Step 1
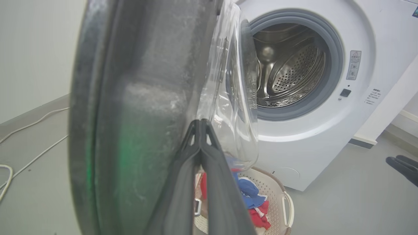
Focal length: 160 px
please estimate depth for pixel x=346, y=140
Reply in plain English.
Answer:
Roughly 20.5 in.
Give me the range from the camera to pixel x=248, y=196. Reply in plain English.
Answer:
It's 21.3 in away.
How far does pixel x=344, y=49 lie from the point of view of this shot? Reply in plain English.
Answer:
The depth is 16.5 in.
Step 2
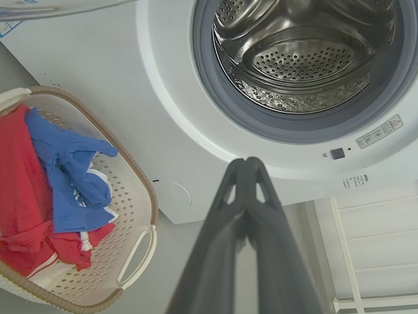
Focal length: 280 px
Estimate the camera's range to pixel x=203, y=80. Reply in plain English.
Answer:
18.8 in from the camera.
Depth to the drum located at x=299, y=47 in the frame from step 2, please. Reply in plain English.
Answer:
The drum located at x=299, y=47 in the frame from step 2 sits about 29.5 in away.
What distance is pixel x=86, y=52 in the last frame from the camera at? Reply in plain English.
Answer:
Close to 19.1 in.
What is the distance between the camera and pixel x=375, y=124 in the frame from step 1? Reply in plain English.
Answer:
Around 41.0 in.
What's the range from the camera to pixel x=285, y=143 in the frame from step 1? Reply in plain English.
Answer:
It's 23.1 in away.
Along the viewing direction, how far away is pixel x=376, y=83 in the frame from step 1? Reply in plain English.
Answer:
16.5 in, roughly.
